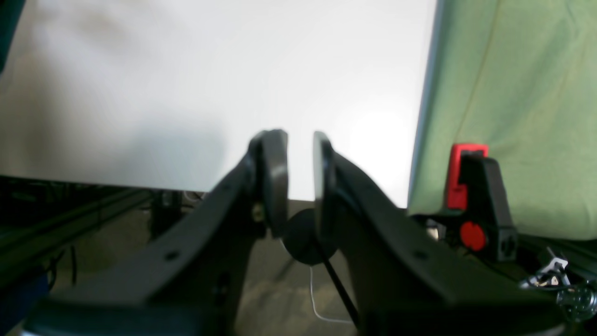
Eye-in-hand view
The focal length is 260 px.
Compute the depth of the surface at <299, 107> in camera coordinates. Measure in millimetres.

195mm.

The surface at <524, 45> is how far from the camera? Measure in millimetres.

About 205mm from the camera.

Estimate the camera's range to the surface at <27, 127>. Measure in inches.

I'd say 6.8in.

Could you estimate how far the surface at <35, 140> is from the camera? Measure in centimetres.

It's 17.5cm away.

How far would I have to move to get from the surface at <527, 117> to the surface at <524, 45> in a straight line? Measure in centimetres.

Somewhere around 5.9cm.

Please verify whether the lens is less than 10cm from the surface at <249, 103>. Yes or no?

no

